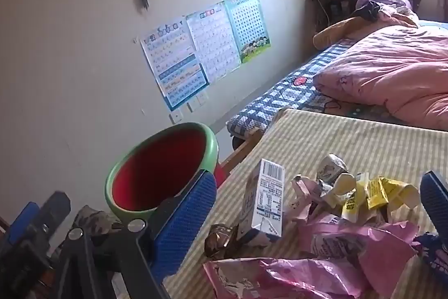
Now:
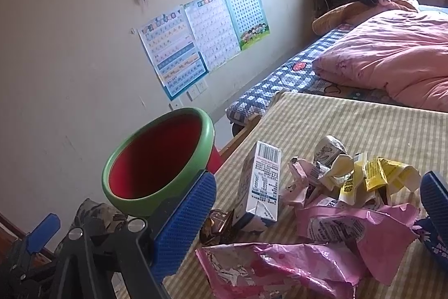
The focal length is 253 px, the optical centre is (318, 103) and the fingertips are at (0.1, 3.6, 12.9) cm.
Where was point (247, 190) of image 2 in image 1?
[252, 207]
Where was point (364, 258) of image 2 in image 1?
[365, 272]
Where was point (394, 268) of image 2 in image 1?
[394, 282]
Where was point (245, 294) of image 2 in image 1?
out of view
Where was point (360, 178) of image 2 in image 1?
[362, 197]
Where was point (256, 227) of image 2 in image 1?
[260, 242]
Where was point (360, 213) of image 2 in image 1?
[362, 230]
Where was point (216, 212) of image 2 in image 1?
[221, 227]
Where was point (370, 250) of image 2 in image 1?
[371, 265]
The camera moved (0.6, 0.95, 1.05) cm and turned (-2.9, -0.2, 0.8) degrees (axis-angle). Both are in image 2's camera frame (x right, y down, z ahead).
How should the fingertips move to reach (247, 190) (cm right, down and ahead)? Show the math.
In image 1: (252, 207)
Lens distortion: too large to triangulate
Depth by eye ≈ 26.6 cm
Right of the camera ≈ -8.0 cm
Down from the camera ≈ 9.8 cm
Offset = (right, down, depth) - fingertips = (-8.0, 9.8, 26.6) - (0.1, 3.6, 12.9) = (-8.1, 6.2, 13.7) cm
If I closed now, would that point be between the fingertips? no
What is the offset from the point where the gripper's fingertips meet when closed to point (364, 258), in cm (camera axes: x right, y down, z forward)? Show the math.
In image 1: (365, 272)
Lens distortion: too large to triangulate
Depth by eye ≈ 18.2 cm
Right of the camera ≈ 3.8 cm
Down from the camera ≈ 13.1 cm
Offset = (right, down, depth) - fingertips = (3.8, 13.1, 18.2) - (0.1, 3.6, 12.9) = (3.7, 9.5, 5.3) cm
If I closed now, would that point be between the fingertips? no
